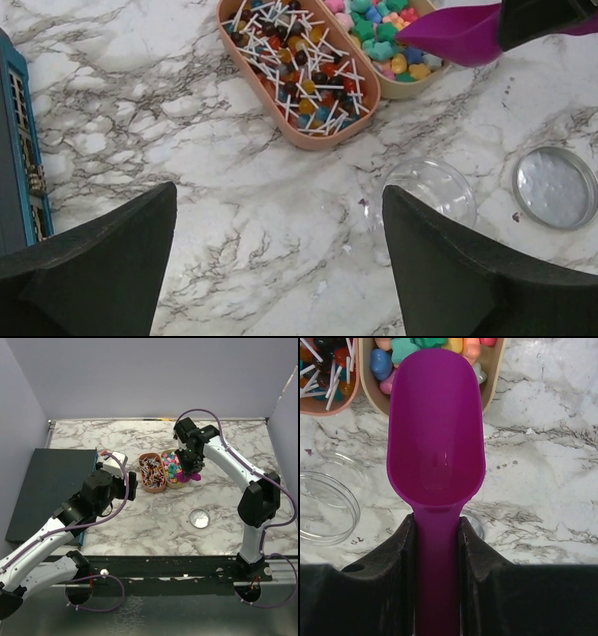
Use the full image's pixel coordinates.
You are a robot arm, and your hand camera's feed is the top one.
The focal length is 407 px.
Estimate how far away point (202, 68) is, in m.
0.428
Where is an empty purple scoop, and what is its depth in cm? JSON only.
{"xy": [456, 34], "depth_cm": 33.9}
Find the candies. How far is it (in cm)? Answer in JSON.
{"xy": [368, 9], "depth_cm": 43.9}
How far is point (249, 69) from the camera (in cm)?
38.4
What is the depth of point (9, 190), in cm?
33.1
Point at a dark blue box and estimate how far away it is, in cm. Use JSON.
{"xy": [4, 159], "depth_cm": 33.9}
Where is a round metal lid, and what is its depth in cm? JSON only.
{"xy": [556, 186], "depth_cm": 40.8}
